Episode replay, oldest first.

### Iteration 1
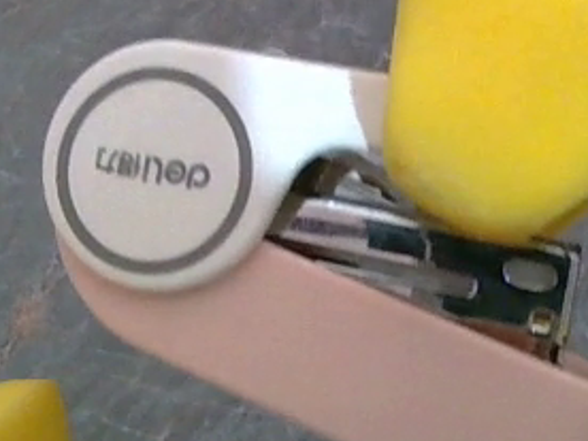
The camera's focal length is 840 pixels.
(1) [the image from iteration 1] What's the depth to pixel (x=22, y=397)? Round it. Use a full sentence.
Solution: The range from the camera to pixel (x=22, y=397) is 9 cm.

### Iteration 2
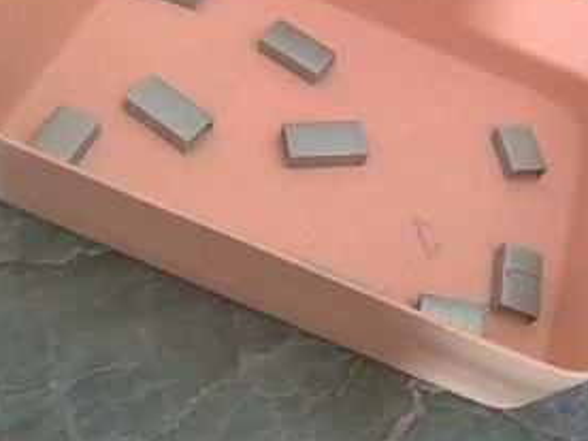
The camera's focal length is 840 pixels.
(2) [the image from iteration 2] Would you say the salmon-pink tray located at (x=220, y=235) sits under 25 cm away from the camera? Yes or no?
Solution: Yes.
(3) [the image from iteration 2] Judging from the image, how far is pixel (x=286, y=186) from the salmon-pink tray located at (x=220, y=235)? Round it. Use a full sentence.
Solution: The actual distance between pixel (x=286, y=186) and the salmon-pink tray located at (x=220, y=235) is close to 6 cm.
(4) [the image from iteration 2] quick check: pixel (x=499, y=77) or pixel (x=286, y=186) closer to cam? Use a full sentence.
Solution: Of pixel (x=499, y=77) and pixel (x=286, y=186), the camera is closer to pixel (x=286, y=186).
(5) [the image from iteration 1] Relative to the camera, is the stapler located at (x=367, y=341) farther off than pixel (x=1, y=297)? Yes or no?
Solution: No.
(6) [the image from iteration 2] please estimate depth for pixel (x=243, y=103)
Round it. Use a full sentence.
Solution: Pixel (x=243, y=103) lies at roughly 26 cm from the camera.
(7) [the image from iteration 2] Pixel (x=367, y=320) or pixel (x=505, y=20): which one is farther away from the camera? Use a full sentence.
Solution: Between pixel (x=367, y=320) and pixel (x=505, y=20), the object deeper in the scene is pixel (x=505, y=20).
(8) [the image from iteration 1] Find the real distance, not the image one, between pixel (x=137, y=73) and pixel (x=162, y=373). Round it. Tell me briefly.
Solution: Straight-line distance, pixel (x=137, y=73) to pixel (x=162, y=373): 20 cm.
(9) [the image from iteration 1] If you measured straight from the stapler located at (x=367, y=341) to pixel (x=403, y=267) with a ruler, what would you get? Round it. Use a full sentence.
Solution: The stapler located at (x=367, y=341) and pixel (x=403, y=267) are 1 cm apart.
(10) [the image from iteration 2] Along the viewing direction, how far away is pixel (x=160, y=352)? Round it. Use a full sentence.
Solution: In camera coordinates, pixel (x=160, y=352) has a depth of 22 cm.
